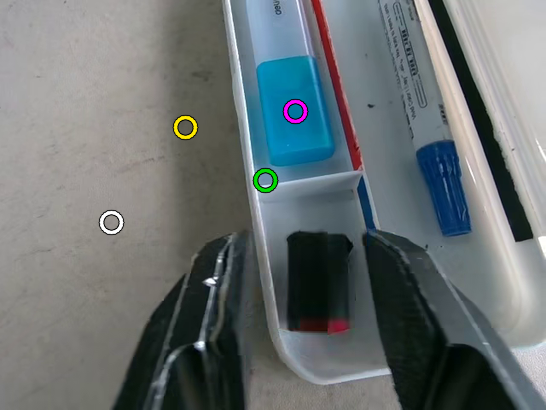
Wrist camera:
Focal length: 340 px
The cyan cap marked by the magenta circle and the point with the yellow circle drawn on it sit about 4.5cm from each other.
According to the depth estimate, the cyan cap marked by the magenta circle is 11.8cm from the camera.
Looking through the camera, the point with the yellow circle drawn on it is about 13.4cm away.
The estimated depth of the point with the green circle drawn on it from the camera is 12.1cm.
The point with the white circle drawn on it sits 12.3cm from the camera.
